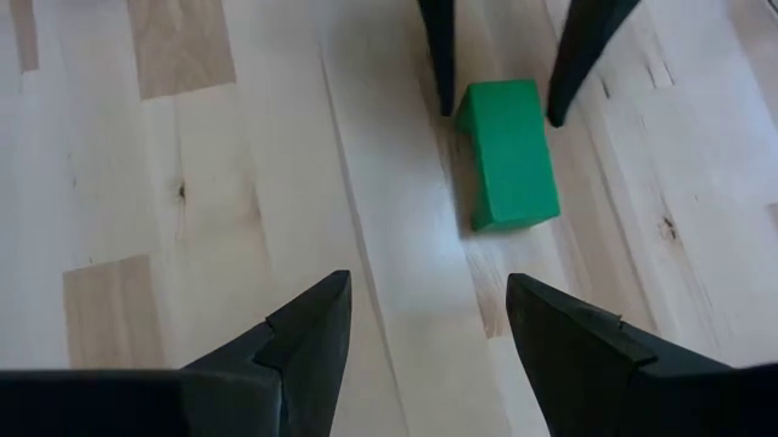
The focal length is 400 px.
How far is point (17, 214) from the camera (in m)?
0.175
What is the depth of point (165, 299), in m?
0.172
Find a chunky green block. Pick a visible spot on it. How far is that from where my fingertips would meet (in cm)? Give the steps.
Where the fingertips would meet: pixel (435, 286), depth: about 10.9 cm
Chunky green block: pixel (501, 111), depth: about 16.4 cm
Ahead = object depth - fingertip depth = 16.4 - 10.9 = 5.5 cm
Right of the fingertips: about 3.3 cm
Down from the fingertips: about -6.4 cm
Total distance = sqrt(ahead^2 + right^2 + down^2) = sqrt(5.5^2 + 3.3^2 + (-6.4)^2) = 9.1 cm
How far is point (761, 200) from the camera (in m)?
0.194
